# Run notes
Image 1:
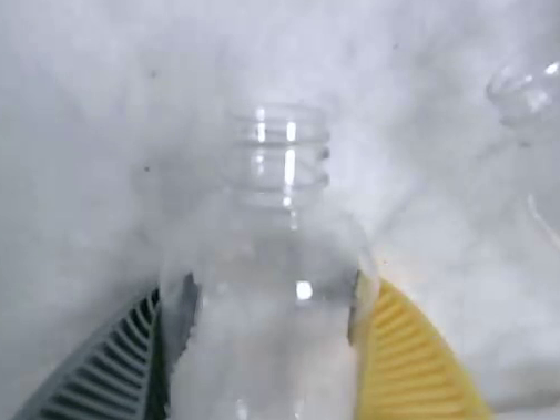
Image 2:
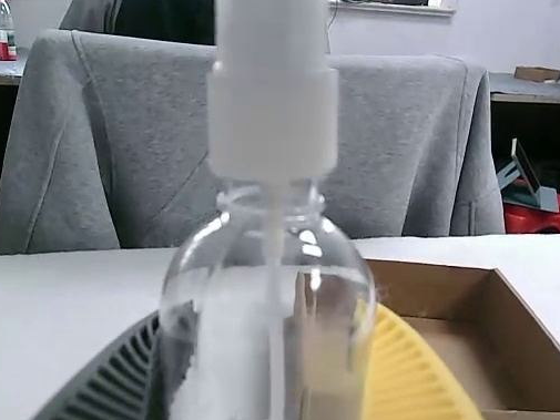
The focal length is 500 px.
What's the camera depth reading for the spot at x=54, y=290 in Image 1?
It's roughly 11.8 cm from the lens.
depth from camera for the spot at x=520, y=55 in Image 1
The camera is 11.2 cm from the spot at x=520, y=55 in Image 1.
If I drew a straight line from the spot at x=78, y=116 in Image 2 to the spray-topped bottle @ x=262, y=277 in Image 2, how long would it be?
I'd say 38.6 cm.
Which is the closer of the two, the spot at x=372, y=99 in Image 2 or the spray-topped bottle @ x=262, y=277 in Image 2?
Closer: the spray-topped bottle @ x=262, y=277 in Image 2
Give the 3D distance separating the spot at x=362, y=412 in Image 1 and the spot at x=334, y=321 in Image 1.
Around 2.2 cm, point to point.
